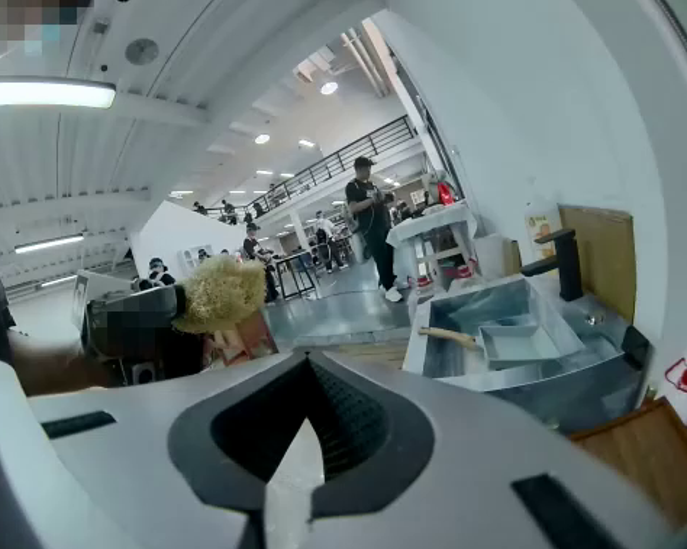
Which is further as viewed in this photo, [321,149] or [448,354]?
[321,149]

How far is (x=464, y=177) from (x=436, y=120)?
71.1 cm

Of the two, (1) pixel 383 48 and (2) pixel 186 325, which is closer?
(2) pixel 186 325

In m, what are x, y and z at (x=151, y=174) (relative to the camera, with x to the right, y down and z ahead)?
(-2.731, -1.384, 2.195)

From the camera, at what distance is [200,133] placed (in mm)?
1762

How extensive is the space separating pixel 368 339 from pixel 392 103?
6.372 m

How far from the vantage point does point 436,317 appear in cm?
79.3

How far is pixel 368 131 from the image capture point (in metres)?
5.650

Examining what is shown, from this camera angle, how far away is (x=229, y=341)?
2.163 meters

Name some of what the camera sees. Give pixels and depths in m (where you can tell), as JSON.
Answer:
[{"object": "pan", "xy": [522, 346]}, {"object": "scrubber", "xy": [222, 294], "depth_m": 0.138}, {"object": "sink", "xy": [490, 370]}]

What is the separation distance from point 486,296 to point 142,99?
267.4cm

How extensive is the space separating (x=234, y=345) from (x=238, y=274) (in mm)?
2440

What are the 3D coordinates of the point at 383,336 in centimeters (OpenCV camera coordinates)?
(33.9, 52.6, 183.9)

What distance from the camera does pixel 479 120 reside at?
939 mm

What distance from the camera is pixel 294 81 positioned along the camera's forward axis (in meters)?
4.102

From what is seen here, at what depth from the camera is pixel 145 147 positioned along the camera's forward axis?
1.618 m

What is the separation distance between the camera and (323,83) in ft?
15.076

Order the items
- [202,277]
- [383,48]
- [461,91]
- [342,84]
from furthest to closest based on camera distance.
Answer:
[342,84] → [383,48] → [461,91] → [202,277]
